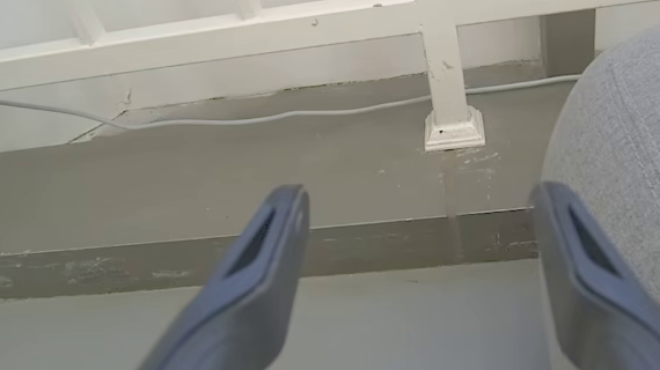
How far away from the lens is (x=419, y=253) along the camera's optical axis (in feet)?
2.009

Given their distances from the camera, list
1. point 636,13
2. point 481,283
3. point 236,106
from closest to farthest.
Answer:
point 481,283 → point 636,13 → point 236,106

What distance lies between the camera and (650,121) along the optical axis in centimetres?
23.4

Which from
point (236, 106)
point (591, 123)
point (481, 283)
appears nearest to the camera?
point (591, 123)

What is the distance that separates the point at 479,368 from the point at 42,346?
490mm

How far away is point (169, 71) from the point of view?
96.2 cm

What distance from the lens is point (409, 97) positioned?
0.785 m

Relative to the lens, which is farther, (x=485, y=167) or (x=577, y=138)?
(x=485, y=167)

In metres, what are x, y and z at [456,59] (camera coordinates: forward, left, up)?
(0.613, -0.141, 0.139)

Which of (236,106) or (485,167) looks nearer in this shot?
(485,167)

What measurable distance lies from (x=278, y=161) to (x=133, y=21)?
0.380m

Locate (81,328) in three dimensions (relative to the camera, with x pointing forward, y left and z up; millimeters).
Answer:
(693, 281, -164)

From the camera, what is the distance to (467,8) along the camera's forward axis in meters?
0.574

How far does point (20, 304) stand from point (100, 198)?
0.521ft

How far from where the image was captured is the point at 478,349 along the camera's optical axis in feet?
1.742

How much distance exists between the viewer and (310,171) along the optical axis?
2.303 ft

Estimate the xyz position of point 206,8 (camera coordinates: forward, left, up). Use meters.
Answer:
(0.889, 0.187, 0.272)

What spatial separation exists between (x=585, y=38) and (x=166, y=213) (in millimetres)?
600

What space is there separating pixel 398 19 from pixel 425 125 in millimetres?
170

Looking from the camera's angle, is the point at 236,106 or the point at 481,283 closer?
the point at 481,283

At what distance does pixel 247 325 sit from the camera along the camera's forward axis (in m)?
0.085

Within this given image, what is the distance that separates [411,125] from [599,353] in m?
0.664

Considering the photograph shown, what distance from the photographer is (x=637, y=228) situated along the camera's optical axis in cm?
21.1
